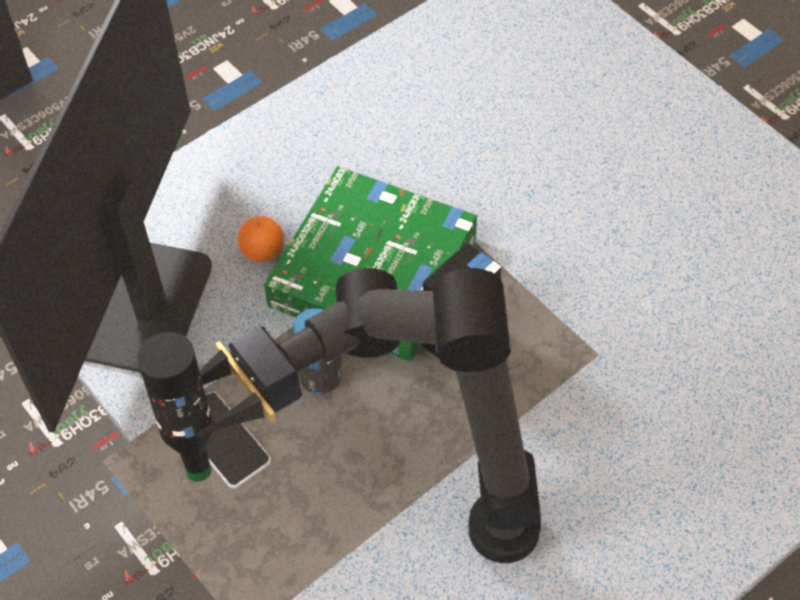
The camera's distance to the bottle at pixel (177,398) comes out to 1.4 meters.
The phone at pixel (233,448) has a depth from the camera of 1.9 meters.
The camera sees the box at pixel (365,238) at a depth of 2.0 meters.
Measured from the camera, point (105,481) is 2.6 meters away.
The monitor at pixel (100,217) is at a depth of 1.8 meters.
The depth offset of point (183,69) relative to point (178,481) is 1.4 meters.
The 3D distance between the phone at pixel (233,448) and point (707,125) comes to 0.9 meters.
Seen from the camera, of point (482,8) and point (471,230) the further one is point (482,8).
